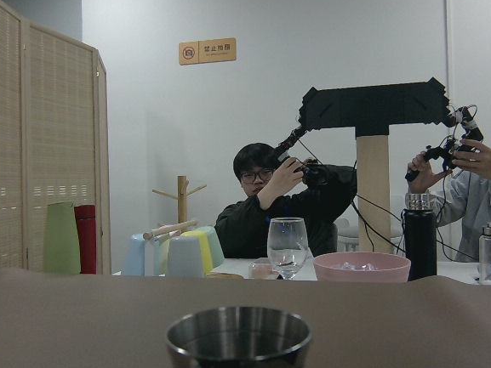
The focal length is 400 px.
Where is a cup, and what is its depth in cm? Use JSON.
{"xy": [224, 344], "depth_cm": 23.9}
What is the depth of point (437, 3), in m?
2.370
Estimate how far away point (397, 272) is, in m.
0.742
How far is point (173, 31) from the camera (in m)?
2.690
